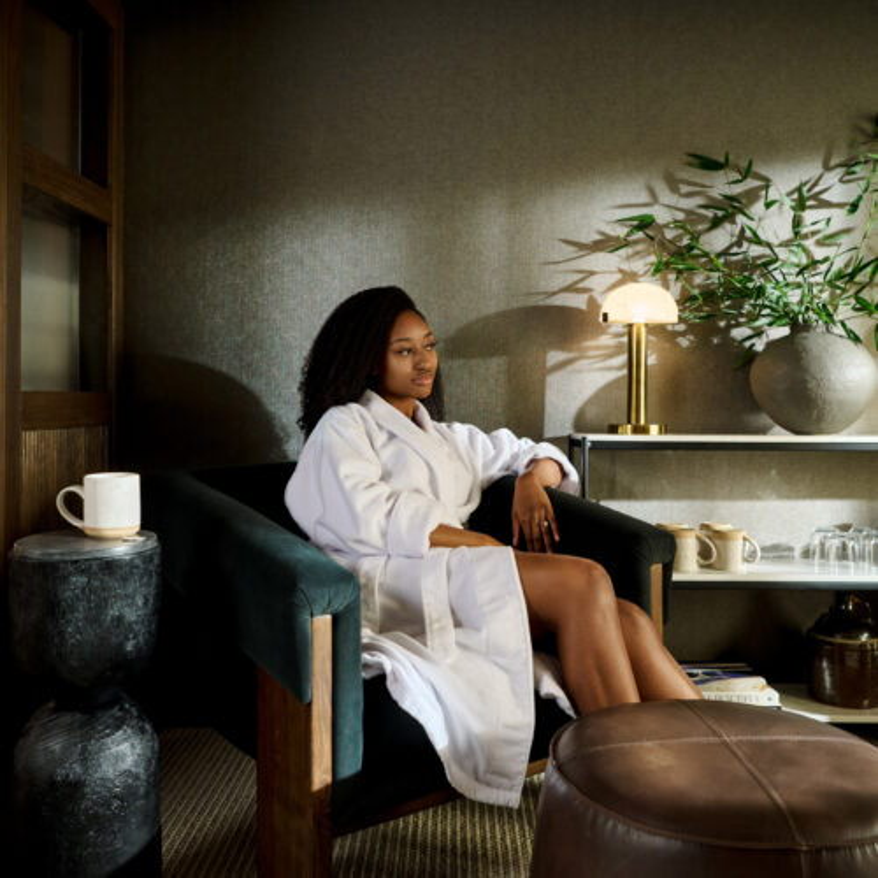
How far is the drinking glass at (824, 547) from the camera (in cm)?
257.2
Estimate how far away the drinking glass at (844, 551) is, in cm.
251.4
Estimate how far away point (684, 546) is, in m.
2.38
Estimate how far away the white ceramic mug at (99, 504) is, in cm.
150.1
